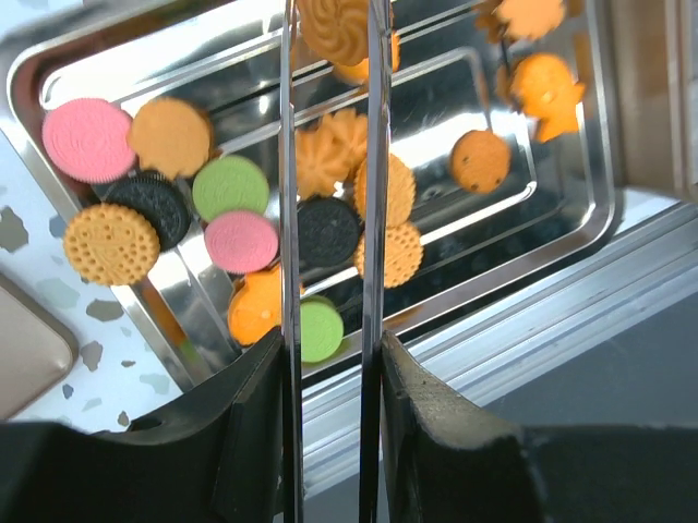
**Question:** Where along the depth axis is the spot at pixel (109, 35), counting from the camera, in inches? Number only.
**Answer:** 8

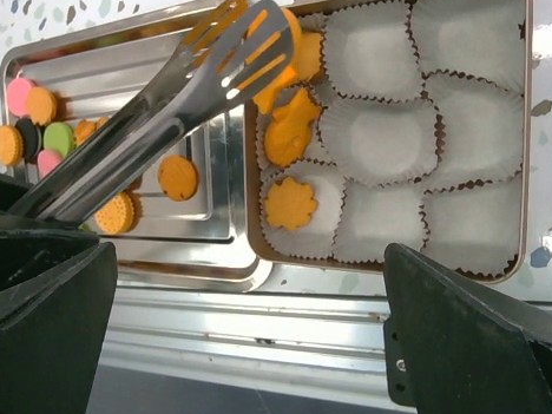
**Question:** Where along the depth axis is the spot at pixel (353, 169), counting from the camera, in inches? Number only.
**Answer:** 14

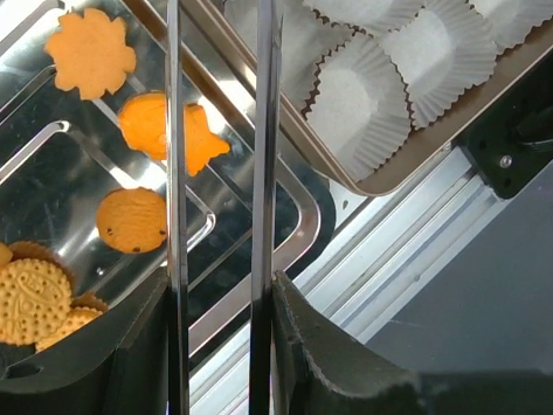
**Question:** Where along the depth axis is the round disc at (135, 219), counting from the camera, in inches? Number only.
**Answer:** 10

